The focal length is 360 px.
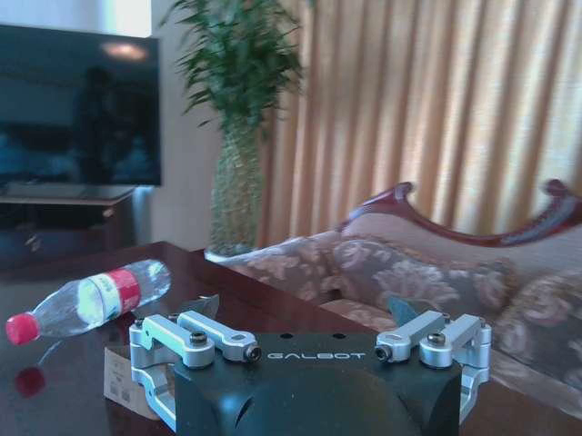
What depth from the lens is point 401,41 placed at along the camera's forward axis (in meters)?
2.072

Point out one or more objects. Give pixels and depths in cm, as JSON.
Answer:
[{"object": "box", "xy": [115, 376], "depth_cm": 33.1}, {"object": "TV", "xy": [77, 101], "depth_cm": 216.3}, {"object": "bottle", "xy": [91, 300], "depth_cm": 43.8}]

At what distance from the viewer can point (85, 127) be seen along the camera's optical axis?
2215mm

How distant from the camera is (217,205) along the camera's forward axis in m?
2.236

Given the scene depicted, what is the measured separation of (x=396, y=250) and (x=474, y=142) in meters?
0.883

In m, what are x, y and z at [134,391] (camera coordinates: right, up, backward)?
(-0.140, -0.156, -0.321)

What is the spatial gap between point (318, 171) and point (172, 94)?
1.226 metres

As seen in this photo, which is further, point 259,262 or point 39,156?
point 39,156

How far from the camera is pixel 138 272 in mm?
506

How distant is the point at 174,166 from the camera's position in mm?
2741

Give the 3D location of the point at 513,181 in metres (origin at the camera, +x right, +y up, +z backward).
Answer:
(1.154, 0.199, -1.801)

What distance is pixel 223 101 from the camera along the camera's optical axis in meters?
2.029

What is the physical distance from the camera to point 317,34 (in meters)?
2.418

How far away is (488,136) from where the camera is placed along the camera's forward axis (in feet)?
6.019

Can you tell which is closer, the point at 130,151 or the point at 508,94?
the point at 508,94

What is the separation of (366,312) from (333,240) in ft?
1.438

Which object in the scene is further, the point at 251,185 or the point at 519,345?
the point at 251,185

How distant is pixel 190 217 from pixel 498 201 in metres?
2.197
